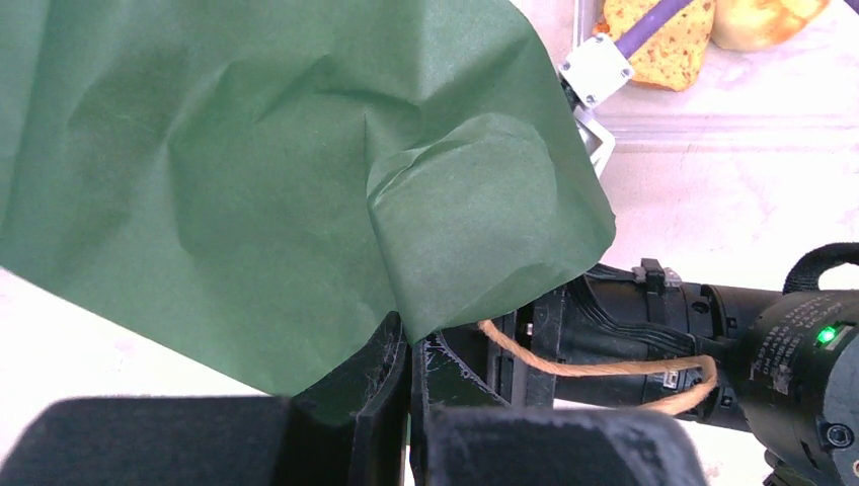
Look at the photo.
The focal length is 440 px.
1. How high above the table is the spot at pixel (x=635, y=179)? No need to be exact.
0 millimeters.
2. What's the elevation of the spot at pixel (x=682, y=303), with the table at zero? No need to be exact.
163 millimeters.
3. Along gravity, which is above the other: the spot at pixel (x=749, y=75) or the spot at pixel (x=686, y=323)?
The spot at pixel (x=686, y=323).
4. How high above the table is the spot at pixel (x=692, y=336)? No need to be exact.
174 millimeters.
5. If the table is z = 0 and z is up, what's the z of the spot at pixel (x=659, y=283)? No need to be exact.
157 millimeters.
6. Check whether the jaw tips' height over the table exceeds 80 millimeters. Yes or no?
Yes.
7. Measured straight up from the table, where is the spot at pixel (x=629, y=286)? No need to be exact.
155 millimeters.
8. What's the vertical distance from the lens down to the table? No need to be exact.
316 millimeters.
